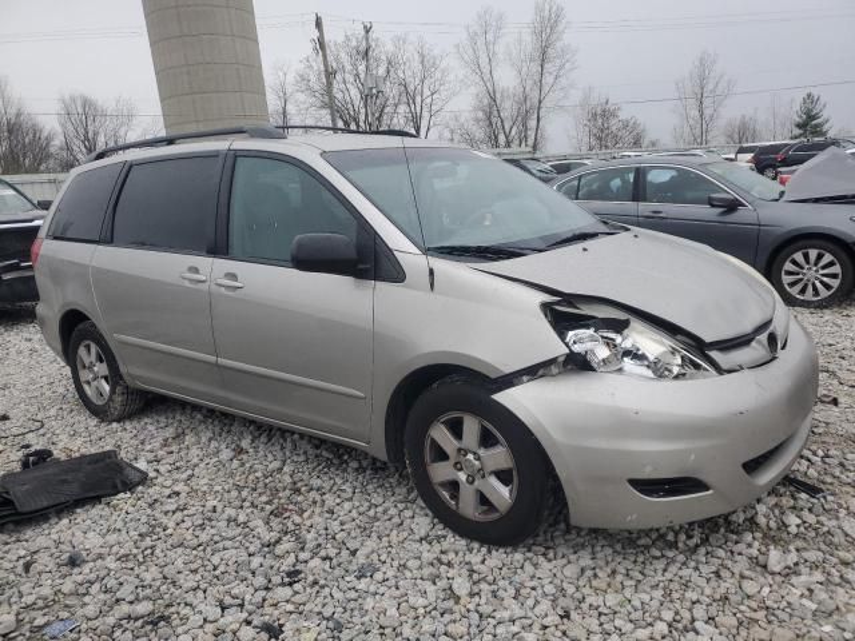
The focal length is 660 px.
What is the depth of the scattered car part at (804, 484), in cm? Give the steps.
Edge pixels: (784, 477), (823, 495)
Real size ≈ 19.1 cm
Size in pixels = √((823 - 784)² + (495 - 477)²) = 43 px
Distance = focal length · real size / size in pixels = 660 · 19.1 / 43 = 293.2 cm
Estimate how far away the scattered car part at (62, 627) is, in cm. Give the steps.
Edge pixels: (44, 636), (75, 620)
Real size ≈ 13.5 cm
Size in pixels = √((75 - 44)² + (636 - 620)²) = 35 px
Distance = focal length · real size / size in pixels = 660 · 13.5 / 35 = 254.6 cm
